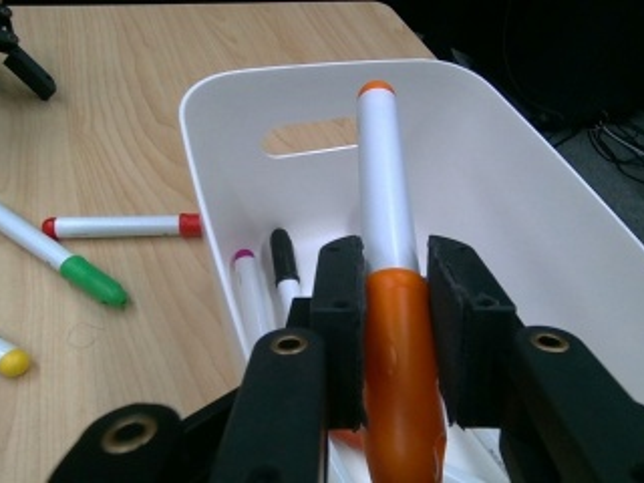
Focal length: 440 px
what is distance of the orange marker near (389, 302) to the camera
Approximately 9.4 cm.

At what distance from the camera does the spot at pixel (21, 190) appear?
Approximately 34.5 cm.

Identify whichever of the spot at pixel (97, 355) and the spot at pixel (439, 314) lies farther from the camera.
The spot at pixel (97, 355).

